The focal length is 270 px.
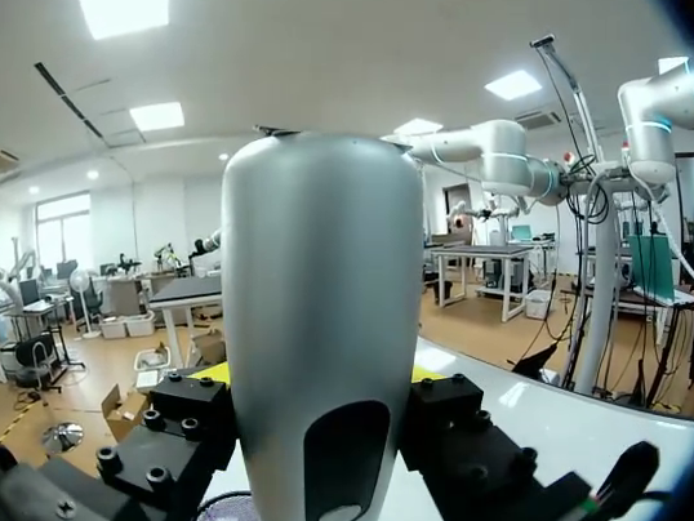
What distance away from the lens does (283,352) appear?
0.062m

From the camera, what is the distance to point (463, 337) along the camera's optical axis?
7.879 ft

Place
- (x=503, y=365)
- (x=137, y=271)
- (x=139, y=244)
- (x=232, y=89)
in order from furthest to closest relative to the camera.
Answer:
(x=139, y=244) → (x=137, y=271) → (x=232, y=89) → (x=503, y=365)

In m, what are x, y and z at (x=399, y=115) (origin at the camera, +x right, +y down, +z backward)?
(0.769, -2.015, -3.382)

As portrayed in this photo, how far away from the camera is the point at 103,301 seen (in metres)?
3.080

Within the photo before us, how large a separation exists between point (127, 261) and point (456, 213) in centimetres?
500.2

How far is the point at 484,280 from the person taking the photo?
4.052 m

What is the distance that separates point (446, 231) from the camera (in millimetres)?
6008

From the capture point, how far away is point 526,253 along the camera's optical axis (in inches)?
106.76

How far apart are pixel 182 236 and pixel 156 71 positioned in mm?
3372

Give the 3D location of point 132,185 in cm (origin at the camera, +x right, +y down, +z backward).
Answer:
(-391.6, -142.3, -373.8)

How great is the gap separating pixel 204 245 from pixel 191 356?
0.946 metres

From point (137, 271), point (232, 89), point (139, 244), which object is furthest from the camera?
point (139, 244)

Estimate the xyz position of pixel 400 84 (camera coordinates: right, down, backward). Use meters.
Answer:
(0.632, -1.917, -2.501)

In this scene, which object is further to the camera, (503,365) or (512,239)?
(512,239)

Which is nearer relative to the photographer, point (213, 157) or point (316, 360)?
point (316, 360)

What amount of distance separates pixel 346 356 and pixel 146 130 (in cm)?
378.8

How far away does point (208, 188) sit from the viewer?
14.685 feet

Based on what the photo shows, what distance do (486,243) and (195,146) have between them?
5.973 meters

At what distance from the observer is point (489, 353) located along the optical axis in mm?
1983

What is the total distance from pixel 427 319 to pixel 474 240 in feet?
12.212

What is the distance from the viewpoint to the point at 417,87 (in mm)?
2550
